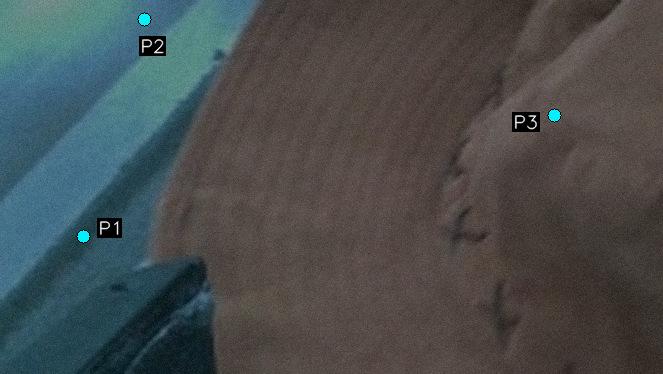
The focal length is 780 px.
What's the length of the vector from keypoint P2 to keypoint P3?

about 1.73 metres

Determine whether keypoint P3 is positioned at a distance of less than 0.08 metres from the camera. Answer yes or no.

no

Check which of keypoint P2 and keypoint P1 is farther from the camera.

keypoint P2

